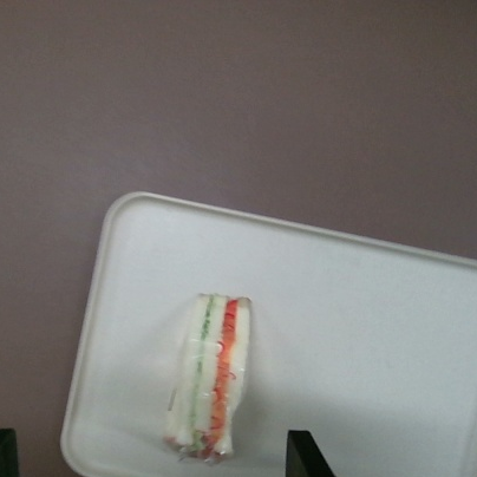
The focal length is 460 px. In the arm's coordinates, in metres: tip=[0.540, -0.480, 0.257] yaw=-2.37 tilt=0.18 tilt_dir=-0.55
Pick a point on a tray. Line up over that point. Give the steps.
Tray: pixel (376, 354)
Where the gripper would land: (185, 354)
Offset right in the picture ≈ 0.168 m
Offset up in the picture ≈ -0.006 m
Picture right, in the arm's axes = (cos(yaw), sin(yaw)) = (cos(-2.37), sin(-2.37)) = (-0.717, -0.697)
Picture up, in the arm's axes = (-sin(yaw), cos(yaw)) = (0.697, -0.717)
Move = offset right × picture right + offset up × picture up = 0.168 × (-0.717, -0.697) + (-0.006) × (0.697, -0.717) = (-0.125, -0.113) m
New position = tip + move = (0.540, -0.480) + (-0.125, -0.113) = (0.415, -0.593) m
Distance to move = √((-0.125)² + (-0.113)²) = 0.169 m
Already lined up (within 0.02 m)? 0.169 ≥ 0.02, so no
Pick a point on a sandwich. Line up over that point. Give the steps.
Sandwich: pixel (211, 377)
Where the gripper would land: (185, 354)
Offset right in the picture ≈ 0.021 m
Offset up in the picture ≈ -0.015 m
Picture right, in the arm's axes = (cos(yaw), sin(yaw)) = (cos(-2.37), sin(-2.37)) = (-0.717, -0.697)
Picture up, in the arm's axes = (-sin(yaw), cos(yaw)) = (0.697, -0.717)
Move = offset right × picture right + offset up × picture up = 0.021 × (-0.717, -0.697) + (-0.015) × (0.697, -0.717) = (-0.026, -0.004) m
New position = tip + move = (0.540, -0.480) + (-0.026, -0.004) = (0.514, -0.484) m
Distance to move = √((-0.026)² + (-0.004)²) = 0.026 m
Already lined up (within 0.02 m)? 0.026 ≥ 0.02, so no
